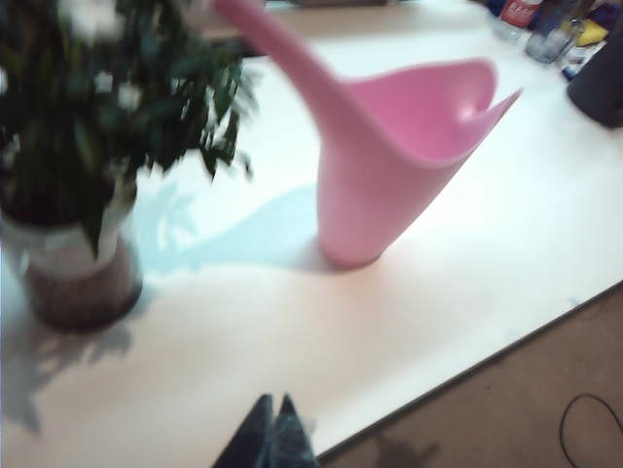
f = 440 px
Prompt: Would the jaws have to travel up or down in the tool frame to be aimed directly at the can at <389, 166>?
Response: Down

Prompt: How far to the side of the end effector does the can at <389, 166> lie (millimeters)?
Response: 63 millimetres right

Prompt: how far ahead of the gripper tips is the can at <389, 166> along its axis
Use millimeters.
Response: About 277 millimetres

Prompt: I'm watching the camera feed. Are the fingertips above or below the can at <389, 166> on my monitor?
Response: Below

